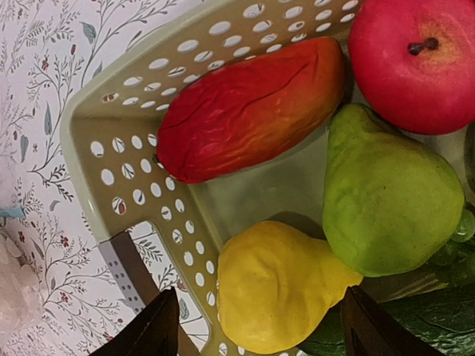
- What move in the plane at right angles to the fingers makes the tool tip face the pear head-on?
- Right by 4.8 centimetres, then up by 3.4 centimetres
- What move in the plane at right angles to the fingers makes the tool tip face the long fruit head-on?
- Left by 0.5 centimetres, then up by 5.8 centimetres
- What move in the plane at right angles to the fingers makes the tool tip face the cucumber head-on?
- Right by 8.9 centimetres, then down by 1.8 centimetres
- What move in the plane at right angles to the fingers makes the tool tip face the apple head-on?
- Right by 6.3 centimetres, then up by 8.9 centimetres
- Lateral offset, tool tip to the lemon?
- Right by 0.6 centimetres
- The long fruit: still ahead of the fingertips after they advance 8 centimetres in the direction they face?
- No
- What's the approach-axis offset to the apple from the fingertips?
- 3.3 centimetres
